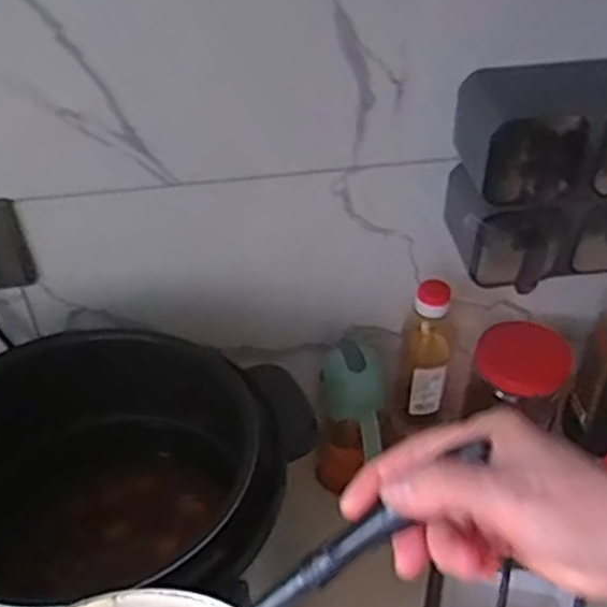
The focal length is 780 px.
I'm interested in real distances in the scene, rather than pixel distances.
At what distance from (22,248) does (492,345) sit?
1.479 ft

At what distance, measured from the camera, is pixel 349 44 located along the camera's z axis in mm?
640

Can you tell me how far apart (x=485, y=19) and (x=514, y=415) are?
62.3 cm

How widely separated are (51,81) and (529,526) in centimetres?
48.9

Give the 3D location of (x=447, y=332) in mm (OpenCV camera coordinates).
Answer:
(158, 34, 853)

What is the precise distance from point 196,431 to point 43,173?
0.255 meters

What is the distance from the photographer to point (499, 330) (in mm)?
782

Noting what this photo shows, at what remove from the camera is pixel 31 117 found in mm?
637

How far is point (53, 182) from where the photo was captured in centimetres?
67.2

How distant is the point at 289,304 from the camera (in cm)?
82.0

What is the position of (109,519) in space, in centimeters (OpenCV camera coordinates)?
(-18.2, 20.4, 72.1)

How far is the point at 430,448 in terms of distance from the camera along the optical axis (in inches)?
14.22

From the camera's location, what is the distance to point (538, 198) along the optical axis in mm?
649

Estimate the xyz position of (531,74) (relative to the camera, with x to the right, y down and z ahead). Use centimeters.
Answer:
(19.1, -18.9, 67.4)

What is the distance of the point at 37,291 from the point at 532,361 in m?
0.488

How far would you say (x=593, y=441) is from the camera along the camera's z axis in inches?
33.97

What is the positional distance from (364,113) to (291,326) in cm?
24.6

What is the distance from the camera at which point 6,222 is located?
26.94 inches

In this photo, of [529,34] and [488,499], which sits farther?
[529,34]
